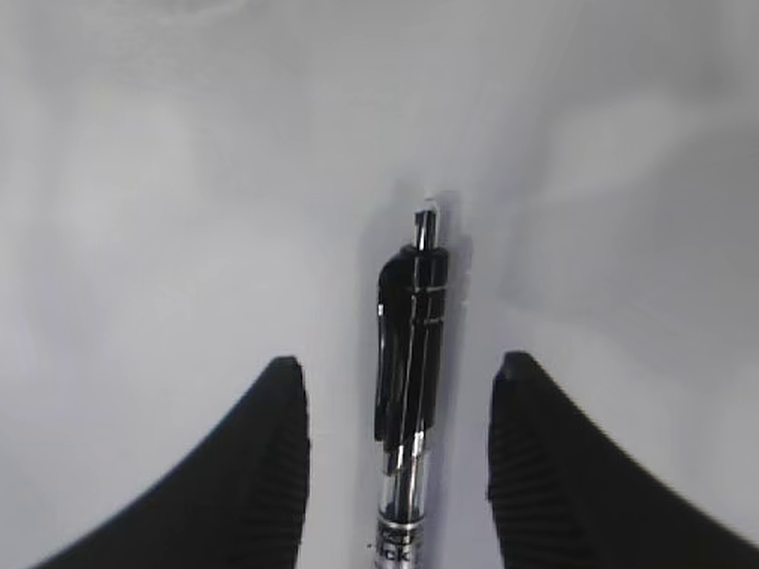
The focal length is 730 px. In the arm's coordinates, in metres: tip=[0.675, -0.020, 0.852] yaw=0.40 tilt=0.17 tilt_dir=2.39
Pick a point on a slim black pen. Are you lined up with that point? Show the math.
Slim black pen: at (412, 415)
Where the gripper would land: (406, 278)
Error right in the image ~ 0.001 m
Error up in the image ~ -0.033 m
Image right, in the arm's axes = (cos(yaw), sin(yaw)) = (cos(0.40), sin(0.40)) = (0.921, 0.389)
Image up, in the arm's axes = (-sin(yaw), cos(yaw)) = (-0.389, 0.921)
Move = error right * image right + error up * image up = 0.001 * (0.921, 0.389) + (-0.033) * (-0.389, 0.921) = (0.014, -0.030) m
Target = tip + move = (0.675, -0.020) + (0.014, -0.030) = (0.689, -0.050) m
Distance to move = sqrt(0.014**2 + (-0.030)**2) = 0.033 m
Lined up (within 0.02 m)? 0.033 >= 0.02, so no
